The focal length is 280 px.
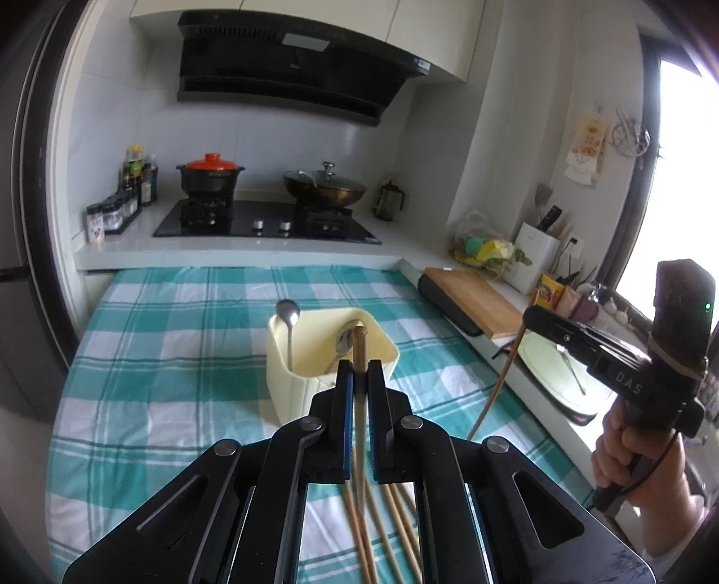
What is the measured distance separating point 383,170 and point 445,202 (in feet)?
1.456

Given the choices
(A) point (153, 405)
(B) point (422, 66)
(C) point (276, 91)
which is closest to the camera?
(A) point (153, 405)

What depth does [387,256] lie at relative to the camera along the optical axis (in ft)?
2.856

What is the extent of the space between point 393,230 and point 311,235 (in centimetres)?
41.9

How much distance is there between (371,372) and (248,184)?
3.955 feet

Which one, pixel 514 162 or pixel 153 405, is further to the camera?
pixel 514 162

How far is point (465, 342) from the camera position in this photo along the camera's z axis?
0.650 meters

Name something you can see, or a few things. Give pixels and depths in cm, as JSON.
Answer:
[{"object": "hob", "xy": [265, 225], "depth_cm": 85.0}, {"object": "wok", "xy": [324, 189], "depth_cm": 84.4}, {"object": "red-lidded pot", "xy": [211, 173], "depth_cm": 71.5}, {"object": "cream utensil holder", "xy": [288, 395], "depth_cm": 31.8}]

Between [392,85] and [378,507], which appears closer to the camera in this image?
[378,507]

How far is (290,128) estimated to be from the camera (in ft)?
3.337

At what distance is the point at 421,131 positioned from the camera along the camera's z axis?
1085mm

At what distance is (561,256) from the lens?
0.838m

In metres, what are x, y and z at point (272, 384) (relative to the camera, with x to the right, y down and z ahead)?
(-0.120, 0.124, 0.371)

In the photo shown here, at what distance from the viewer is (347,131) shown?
1115 mm

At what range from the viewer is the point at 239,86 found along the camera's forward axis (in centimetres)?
75.1

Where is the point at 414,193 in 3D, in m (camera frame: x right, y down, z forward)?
(0.256, -0.460, 1.158)

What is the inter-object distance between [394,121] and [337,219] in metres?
0.658

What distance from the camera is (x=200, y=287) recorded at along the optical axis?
1.901 feet
